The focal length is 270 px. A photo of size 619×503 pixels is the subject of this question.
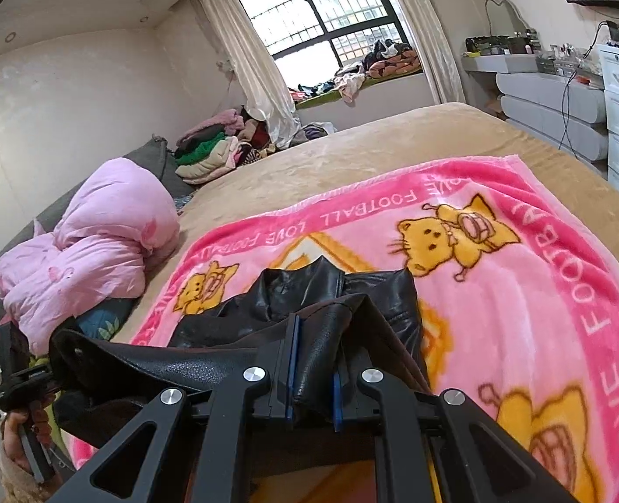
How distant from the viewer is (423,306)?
336 millimetres

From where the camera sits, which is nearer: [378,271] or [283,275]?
[378,271]

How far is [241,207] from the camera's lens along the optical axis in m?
1.083

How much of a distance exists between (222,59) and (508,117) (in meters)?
2.834

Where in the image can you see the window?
(327, 15)

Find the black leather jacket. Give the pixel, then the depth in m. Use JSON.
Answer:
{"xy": [297, 292], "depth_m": 0.455}

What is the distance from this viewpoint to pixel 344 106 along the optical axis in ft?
8.188

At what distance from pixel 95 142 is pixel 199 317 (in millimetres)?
2117

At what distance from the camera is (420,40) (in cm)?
175.5

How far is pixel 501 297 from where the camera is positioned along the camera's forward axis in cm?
27.3

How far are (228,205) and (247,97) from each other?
70.98 inches

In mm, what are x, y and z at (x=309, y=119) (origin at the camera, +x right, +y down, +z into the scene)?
(-1, -1423, 2651)

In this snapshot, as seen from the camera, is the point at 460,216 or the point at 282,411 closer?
the point at 282,411

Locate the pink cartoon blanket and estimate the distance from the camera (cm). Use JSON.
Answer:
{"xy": [511, 283], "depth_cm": 27.6}

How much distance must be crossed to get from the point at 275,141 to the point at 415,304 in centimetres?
252.9

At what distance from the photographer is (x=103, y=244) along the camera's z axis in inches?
27.80

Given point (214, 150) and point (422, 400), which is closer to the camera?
point (422, 400)

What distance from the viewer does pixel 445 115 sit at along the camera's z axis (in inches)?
42.16

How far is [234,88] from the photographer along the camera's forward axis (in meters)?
2.427

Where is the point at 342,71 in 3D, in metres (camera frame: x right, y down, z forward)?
(0.360, -1.987, 2.453)
